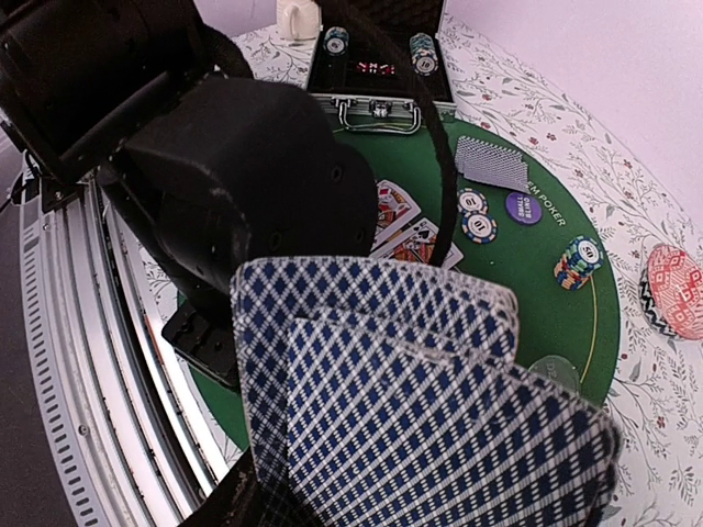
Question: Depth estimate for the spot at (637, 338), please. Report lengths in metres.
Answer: 0.333 m.

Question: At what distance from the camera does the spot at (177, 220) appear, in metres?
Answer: 0.109 m.

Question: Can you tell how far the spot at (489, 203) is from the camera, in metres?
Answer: 0.410 m.

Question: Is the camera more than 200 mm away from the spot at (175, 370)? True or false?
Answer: True.

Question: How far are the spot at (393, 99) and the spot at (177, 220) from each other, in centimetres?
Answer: 40.4 cm.

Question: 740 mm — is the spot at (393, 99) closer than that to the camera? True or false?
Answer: True.

